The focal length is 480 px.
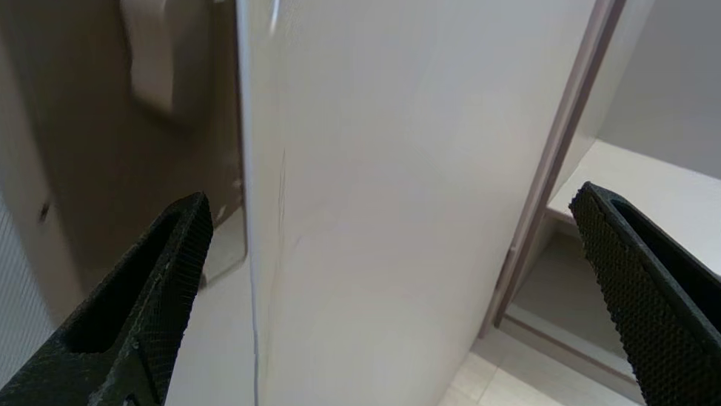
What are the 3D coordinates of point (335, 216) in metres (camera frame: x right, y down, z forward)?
(-0.017, 0.009, 0.321)

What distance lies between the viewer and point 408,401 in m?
0.80

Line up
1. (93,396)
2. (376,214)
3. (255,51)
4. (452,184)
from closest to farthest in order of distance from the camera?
(93,396) < (255,51) < (376,214) < (452,184)

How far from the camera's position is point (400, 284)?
51.7 centimetres

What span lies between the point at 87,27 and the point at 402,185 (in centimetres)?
30.5

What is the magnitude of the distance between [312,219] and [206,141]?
129 millimetres

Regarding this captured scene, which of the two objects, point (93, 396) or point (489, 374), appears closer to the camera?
point (93, 396)

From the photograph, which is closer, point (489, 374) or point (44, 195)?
point (44, 195)

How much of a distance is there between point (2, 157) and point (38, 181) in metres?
0.01

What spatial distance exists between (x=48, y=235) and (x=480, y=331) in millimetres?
1253

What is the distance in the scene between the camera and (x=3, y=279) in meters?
0.14

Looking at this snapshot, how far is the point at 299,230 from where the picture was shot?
0.29m

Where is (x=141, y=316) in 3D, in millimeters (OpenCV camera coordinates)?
(-38, 19, 81)

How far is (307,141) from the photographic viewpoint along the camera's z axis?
0.837 feet

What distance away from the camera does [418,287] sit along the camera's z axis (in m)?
0.58

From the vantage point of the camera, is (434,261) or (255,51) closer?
(255,51)

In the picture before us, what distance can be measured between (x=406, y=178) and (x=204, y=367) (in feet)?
0.73

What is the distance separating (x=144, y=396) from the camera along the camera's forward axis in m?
0.08

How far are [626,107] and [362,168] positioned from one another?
4.103ft

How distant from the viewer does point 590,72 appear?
93.1cm

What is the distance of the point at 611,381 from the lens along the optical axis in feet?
4.06

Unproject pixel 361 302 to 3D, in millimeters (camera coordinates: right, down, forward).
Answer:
(0, 91, 435)

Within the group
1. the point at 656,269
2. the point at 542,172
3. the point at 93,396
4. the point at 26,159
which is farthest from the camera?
the point at 542,172
